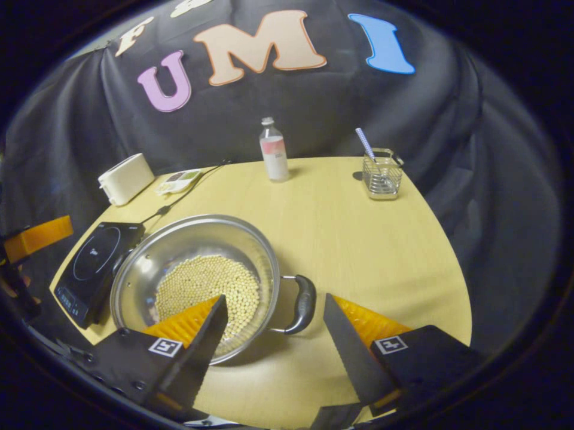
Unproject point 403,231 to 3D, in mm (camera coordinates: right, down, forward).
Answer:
(231, 35, 329)

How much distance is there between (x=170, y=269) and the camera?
297mm

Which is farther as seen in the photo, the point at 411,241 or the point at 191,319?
the point at 411,241

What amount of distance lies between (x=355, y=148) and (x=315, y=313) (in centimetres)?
58.8

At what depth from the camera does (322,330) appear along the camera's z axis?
0.689 feet

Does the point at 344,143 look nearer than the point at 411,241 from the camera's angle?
No

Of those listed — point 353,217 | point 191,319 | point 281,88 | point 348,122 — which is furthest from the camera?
point 348,122

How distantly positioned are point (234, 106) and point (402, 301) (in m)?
0.729

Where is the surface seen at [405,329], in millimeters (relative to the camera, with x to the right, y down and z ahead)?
(72, 75, 77)

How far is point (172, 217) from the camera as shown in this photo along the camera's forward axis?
0.472m

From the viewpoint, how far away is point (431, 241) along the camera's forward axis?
0.295 m

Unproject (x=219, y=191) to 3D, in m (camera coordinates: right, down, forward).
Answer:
(-0.198, -0.081, 0.542)

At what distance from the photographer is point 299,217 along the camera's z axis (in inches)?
15.95

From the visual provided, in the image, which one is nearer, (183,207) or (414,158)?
(183,207)

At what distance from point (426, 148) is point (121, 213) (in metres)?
1.154

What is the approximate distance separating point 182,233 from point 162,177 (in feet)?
1.997

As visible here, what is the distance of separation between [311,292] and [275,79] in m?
0.628

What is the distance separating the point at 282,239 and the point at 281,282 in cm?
10.0

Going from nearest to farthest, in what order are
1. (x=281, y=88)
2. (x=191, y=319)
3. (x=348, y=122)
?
1. (x=191, y=319)
2. (x=281, y=88)
3. (x=348, y=122)

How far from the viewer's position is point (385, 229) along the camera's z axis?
34.2 cm

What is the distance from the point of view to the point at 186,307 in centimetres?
24.4

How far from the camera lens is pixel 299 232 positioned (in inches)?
14.48

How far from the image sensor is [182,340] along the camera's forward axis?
69 mm
